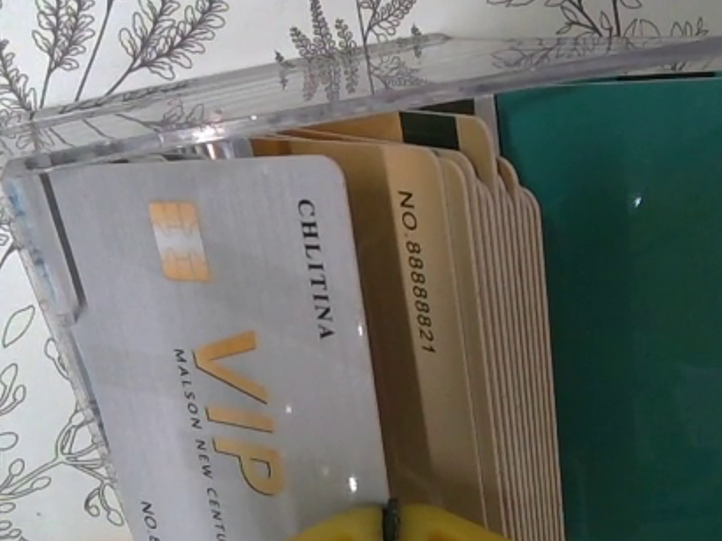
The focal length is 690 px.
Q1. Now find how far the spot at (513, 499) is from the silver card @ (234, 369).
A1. about 47 mm

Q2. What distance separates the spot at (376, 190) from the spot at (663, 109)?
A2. about 38 mm

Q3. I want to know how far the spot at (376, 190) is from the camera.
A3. about 93 mm

